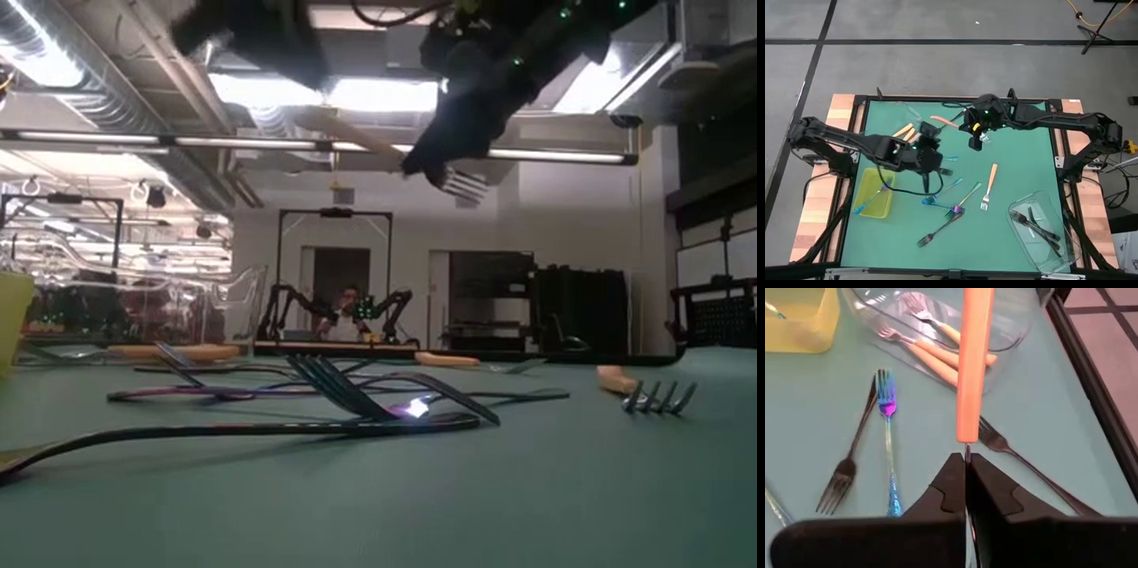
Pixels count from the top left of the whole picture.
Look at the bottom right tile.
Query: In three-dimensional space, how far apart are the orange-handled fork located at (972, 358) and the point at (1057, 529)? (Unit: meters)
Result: 0.067 metres.
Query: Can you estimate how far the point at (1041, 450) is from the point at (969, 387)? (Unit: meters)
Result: 0.262 metres.
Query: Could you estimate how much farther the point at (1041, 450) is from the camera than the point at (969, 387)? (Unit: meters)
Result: 0.234 metres.
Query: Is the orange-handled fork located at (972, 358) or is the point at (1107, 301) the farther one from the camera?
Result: The point at (1107, 301).
